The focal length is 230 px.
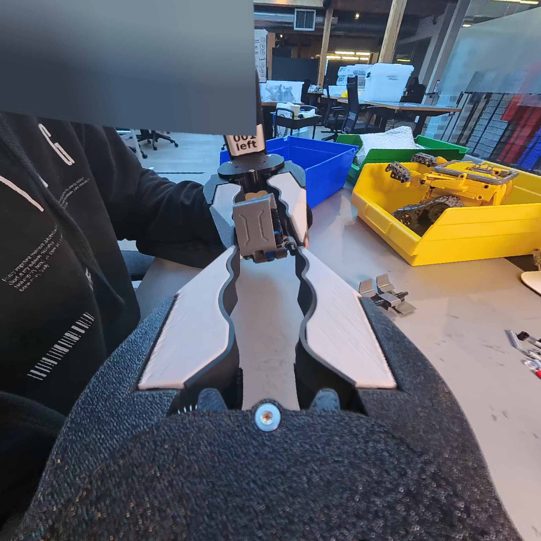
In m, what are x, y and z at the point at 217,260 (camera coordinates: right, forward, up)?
(-0.027, 0.116, 0.005)

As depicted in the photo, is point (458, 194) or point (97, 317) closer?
point (97, 317)

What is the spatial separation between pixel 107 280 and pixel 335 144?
0.611m

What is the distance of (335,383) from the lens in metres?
0.065

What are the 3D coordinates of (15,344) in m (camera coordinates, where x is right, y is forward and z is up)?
(-0.157, 0.139, -0.045)

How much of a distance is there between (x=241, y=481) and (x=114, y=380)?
0.144ft

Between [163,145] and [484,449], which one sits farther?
[163,145]

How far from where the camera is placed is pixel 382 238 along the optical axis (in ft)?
1.384

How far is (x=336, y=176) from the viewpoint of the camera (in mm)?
543

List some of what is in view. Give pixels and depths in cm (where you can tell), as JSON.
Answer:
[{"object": "blue bin", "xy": [322, 163]}, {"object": "yellow tracked model", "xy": [453, 181], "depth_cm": 34.5}, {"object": "green bin", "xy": [410, 152]}, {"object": "yellow bin", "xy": [439, 234], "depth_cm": 31.3}]

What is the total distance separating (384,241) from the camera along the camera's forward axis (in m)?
0.414

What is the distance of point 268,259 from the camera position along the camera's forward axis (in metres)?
0.152

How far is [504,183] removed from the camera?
32.2 centimetres

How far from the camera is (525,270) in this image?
0.356 meters

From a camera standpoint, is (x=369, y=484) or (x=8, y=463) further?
(x=8, y=463)

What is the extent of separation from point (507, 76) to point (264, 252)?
5.897m

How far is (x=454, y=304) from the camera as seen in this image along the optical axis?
0.296 metres

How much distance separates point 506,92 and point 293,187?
226.31 inches
